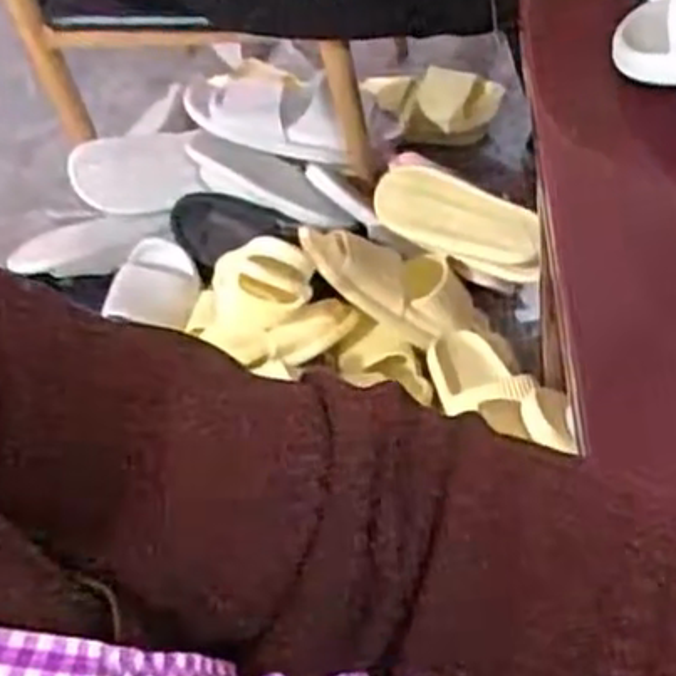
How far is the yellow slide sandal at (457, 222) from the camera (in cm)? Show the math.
Edge pixels: (377, 183), (540, 260)
True size ~ 24.5 cm
Size in pixels = sqrt((540 - 377)**2 + (260 - 183)**2) = 180 px
Focal length ~ 990 px
Distance = focal length * true size / size in pixels = 990 * 24.5 / 180 = 134.8 cm
